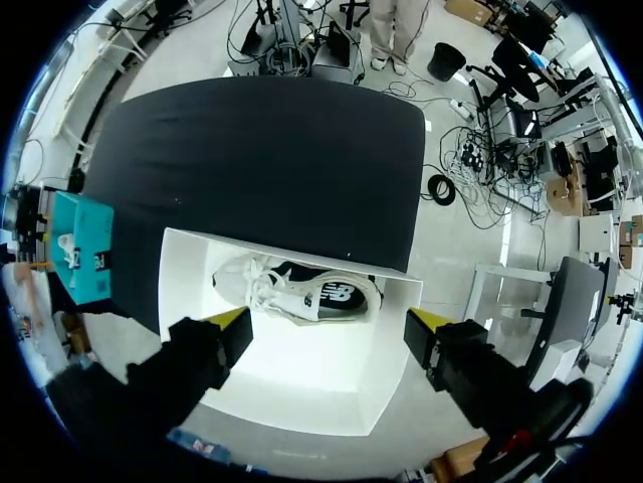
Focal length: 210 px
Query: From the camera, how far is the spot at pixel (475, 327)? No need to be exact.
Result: 7 cm.
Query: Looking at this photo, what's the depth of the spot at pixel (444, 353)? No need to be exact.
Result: 6 cm.
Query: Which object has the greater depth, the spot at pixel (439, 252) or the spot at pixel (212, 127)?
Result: The spot at pixel (439, 252).
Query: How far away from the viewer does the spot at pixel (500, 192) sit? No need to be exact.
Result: 110 cm.
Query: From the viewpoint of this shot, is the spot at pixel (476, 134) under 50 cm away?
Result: No.
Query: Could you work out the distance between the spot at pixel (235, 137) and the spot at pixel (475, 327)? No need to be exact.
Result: 49 cm.
